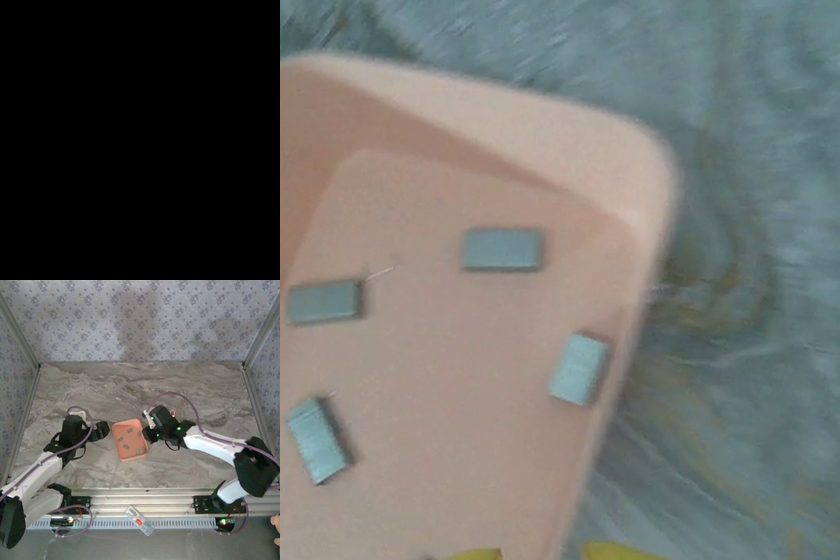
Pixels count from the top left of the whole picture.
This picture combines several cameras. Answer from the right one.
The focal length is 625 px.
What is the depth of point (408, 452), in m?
0.19
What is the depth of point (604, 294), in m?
0.19
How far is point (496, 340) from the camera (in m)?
0.20
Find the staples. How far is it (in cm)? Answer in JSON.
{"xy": [504, 246], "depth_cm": 19.7}
